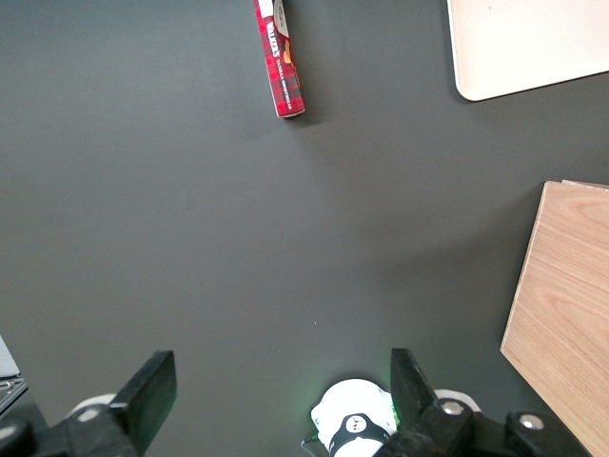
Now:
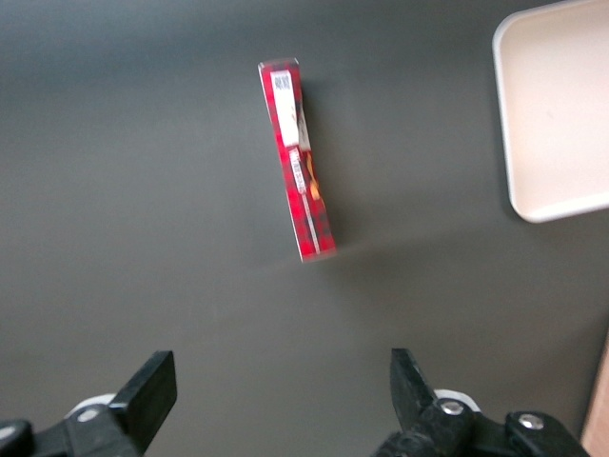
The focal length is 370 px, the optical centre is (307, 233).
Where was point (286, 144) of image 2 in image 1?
[264, 16]
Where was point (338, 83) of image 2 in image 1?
out of view
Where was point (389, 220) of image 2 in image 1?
[354, 100]
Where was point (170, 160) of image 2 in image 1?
[173, 48]
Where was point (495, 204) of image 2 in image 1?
[443, 86]
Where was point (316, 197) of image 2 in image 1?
[288, 62]
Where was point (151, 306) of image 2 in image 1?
[161, 175]
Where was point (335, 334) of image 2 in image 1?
[311, 200]
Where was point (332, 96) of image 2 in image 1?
out of view
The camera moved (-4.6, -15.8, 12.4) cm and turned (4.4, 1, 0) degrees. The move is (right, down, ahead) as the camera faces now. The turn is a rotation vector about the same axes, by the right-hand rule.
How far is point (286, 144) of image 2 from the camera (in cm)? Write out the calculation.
Match in image 1: (264, 16)
Lens distortion: small
Without the rotation = (264, 16) rotated by (-4.4, -1, 0) degrees = (259, 52)
Shift in y = 52 - 144 = -92 px
Pixels from centre = 52 - 233 = -181 px
Depth = (focal length × move down - pixels from centre × move ahead) / shift = (370 × (-15.8) - (-181) × 12.4) / (-92) = (-5846 - (-2244.4)) / (-92) = -3601.6 / (-92) = 39.1 cm
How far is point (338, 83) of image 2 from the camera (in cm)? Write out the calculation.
Match in image 1: out of view, so can't triangulate
Estimated depth ≈ 47.9 cm
